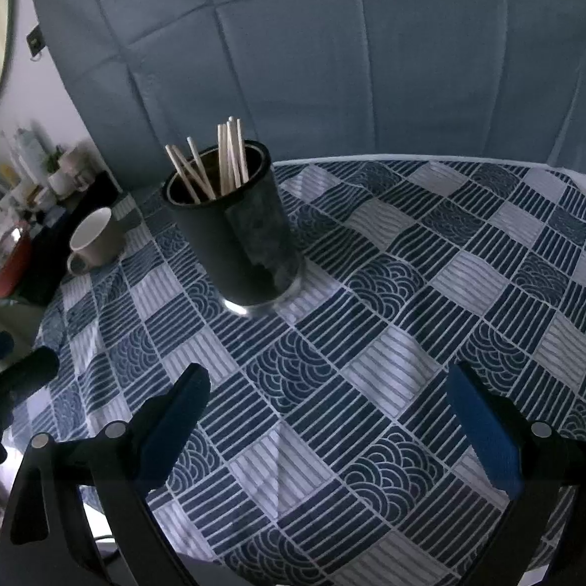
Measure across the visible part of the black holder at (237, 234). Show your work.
Physical size ≈ 9.6 cm
Opposite edges: (193, 251), (283, 210)
Size in the image = √((283 − 193)² + (251 − 210)²) = 99 px
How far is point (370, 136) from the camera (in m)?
0.475
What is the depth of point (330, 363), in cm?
30.7
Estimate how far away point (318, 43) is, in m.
0.343
